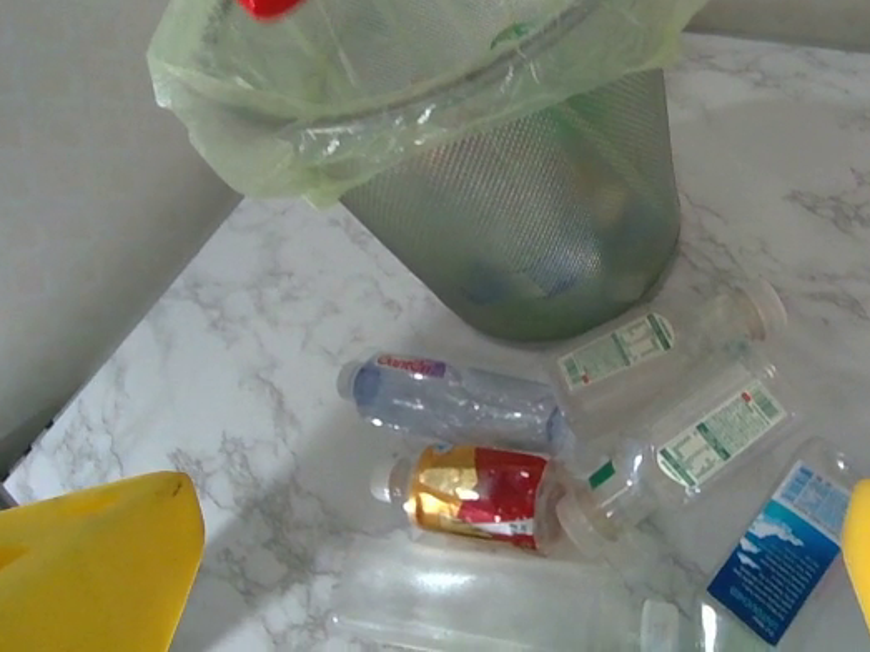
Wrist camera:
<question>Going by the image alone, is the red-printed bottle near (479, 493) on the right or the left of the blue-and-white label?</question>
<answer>left</answer>
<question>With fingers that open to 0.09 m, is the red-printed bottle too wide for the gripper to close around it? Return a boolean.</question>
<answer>False</answer>
